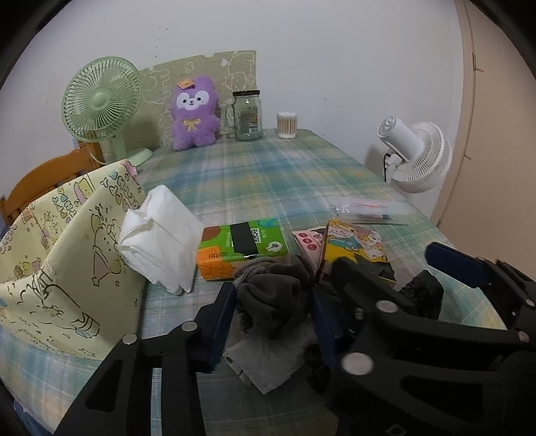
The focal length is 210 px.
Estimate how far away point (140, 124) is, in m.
0.49
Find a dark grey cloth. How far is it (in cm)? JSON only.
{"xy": [274, 297], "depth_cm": 10.5}
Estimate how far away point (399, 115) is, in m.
0.62
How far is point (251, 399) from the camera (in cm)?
9.6
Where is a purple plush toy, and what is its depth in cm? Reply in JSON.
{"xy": [194, 105], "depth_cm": 43.8}
